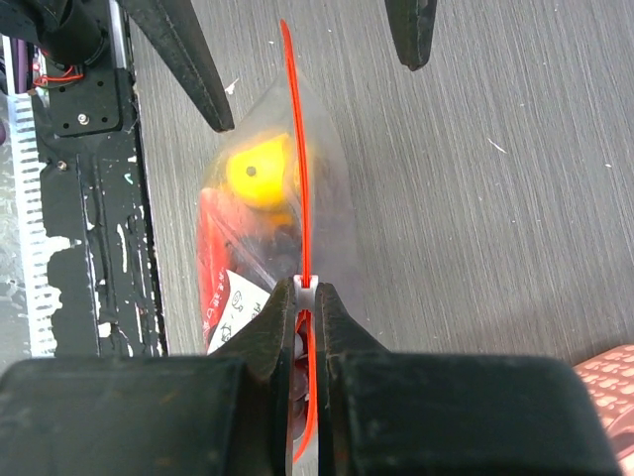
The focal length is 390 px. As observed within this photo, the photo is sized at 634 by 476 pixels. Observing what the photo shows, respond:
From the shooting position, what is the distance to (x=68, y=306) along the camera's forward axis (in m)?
0.389

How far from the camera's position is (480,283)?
1.318ft

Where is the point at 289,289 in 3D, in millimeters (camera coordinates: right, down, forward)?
(-7, 16, 133)

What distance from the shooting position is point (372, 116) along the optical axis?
41.8 cm

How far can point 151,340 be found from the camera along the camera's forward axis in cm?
38.9

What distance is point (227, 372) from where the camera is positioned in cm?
4.0

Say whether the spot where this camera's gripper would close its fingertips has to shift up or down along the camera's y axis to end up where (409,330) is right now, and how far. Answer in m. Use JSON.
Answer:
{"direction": "down", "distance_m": 0.072}

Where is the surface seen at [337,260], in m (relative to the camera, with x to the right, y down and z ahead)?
(0.026, 0.018, 0.394)

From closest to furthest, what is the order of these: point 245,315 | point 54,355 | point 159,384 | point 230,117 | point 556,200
point 159,384
point 230,117
point 245,315
point 54,355
point 556,200

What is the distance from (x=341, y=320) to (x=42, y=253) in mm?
407

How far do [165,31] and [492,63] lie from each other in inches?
16.98

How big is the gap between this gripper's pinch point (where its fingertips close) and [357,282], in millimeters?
255

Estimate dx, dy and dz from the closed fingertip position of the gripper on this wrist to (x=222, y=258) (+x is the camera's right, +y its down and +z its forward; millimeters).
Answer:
(-53, -8, 93)

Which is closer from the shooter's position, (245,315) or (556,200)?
(245,315)

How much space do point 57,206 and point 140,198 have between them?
0.278 feet

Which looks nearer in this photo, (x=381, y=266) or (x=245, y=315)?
(x=245, y=315)

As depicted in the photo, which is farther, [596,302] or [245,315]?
[596,302]

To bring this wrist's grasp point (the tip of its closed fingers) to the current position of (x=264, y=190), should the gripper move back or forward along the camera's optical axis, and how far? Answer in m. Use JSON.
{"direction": "forward", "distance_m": 0.115}

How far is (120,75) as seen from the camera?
0.414 metres

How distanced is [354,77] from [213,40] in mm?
159

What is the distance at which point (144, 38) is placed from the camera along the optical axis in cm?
42.3

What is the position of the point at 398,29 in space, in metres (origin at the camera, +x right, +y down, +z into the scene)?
(0.027, -0.066, 0.120)

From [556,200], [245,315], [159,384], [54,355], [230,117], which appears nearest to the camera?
[159,384]

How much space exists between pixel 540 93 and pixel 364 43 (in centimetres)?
20.2

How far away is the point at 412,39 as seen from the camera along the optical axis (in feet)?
0.373

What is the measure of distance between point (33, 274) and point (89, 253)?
6.0cm

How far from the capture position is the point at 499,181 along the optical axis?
1.356 feet
